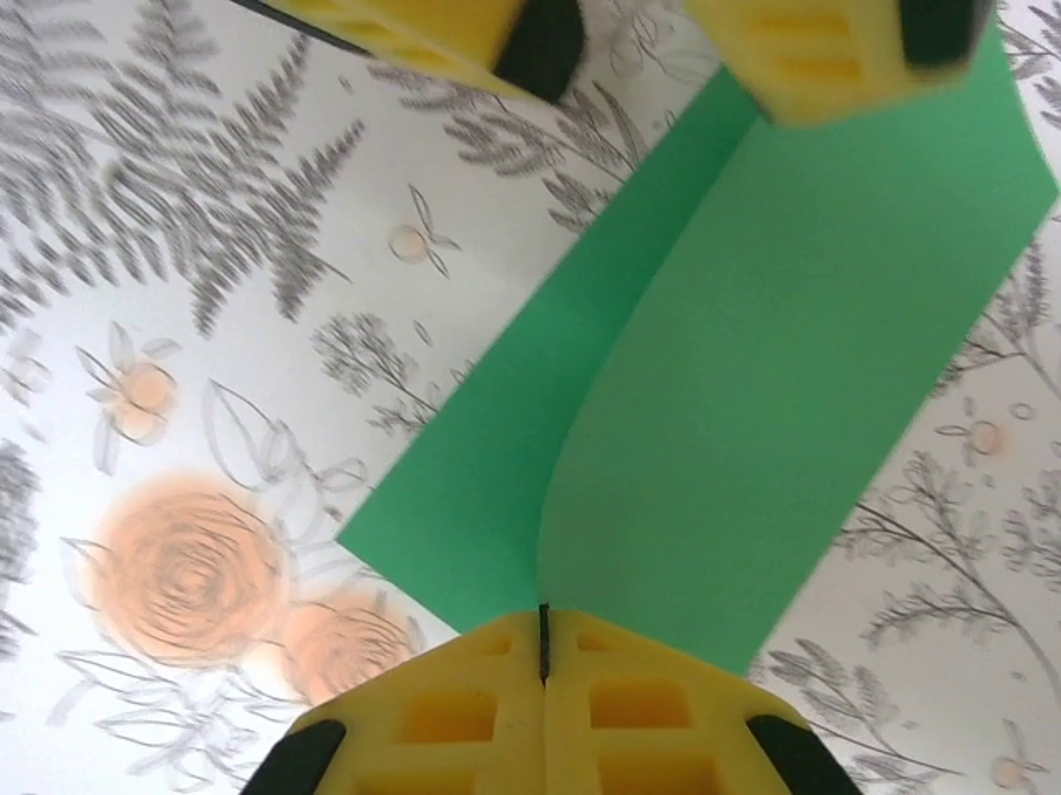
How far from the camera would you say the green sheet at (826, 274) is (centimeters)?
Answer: 16.5cm
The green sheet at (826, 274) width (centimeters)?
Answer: 9.7cm
